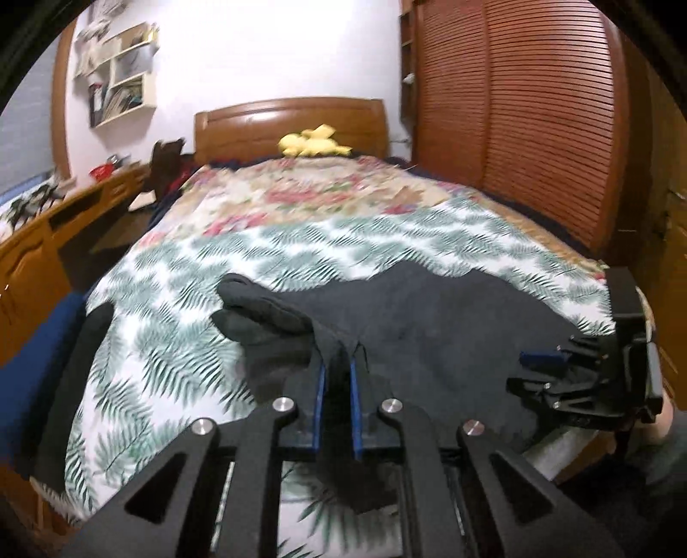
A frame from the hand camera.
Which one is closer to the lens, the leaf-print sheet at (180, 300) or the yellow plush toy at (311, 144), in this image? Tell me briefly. The leaf-print sheet is closer to the camera.
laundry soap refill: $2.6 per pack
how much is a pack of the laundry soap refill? $2.6 per pack
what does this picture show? a bedroom seen from behind a black gripper, with a dark piece of fabric spread out on a bed.
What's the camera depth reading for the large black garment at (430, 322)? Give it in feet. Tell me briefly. 1.0 feet or so.
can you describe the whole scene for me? a bed with a wooden headboard fills the middle of the room, covered in a green leaf-print sheet and a floral cover, with a dark piece of cloth lying near the front and a yellow plush-looking thing at the far end. there's a wooden desk and wall shelves on the left and a big reddish-brown slatted wardrobe on the right. black gripper parts show along the bottom, and another black gripper-like device is on the right.
